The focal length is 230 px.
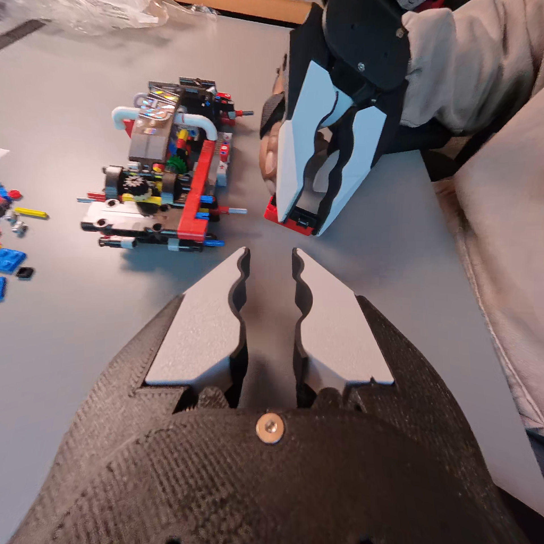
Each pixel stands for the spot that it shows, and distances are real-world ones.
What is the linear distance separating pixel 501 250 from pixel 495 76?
0.756ft

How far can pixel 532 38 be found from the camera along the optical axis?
237mm

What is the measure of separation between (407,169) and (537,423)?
10.22 inches

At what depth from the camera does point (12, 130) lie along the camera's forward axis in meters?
0.237

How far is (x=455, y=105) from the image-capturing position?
0.277 m

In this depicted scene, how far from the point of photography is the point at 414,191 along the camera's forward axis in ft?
0.845

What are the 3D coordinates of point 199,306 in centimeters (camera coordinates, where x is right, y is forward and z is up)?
(-2.8, 8.9, -1.3)

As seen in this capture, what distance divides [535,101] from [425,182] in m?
0.096

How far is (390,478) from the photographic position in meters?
0.043

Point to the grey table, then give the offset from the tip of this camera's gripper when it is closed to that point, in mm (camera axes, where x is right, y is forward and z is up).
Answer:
(73, 323), offset (-131, -1, -49)

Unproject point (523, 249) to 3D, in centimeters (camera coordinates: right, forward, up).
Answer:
(18.3, 16.6, 1.6)

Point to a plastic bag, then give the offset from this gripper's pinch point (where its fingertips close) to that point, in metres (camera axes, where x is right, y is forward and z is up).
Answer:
(97,14), offset (-0.233, 0.151, 0.327)

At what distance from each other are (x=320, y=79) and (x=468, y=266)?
199 millimetres

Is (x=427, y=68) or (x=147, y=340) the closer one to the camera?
(x=147, y=340)

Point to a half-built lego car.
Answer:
[164, 173]

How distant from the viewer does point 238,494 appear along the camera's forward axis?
4.1 centimetres

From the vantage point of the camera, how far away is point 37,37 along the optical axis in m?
0.343

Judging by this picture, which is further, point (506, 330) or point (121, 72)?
point (121, 72)

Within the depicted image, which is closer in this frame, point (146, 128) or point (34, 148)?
point (146, 128)

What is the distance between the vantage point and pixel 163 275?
176 mm
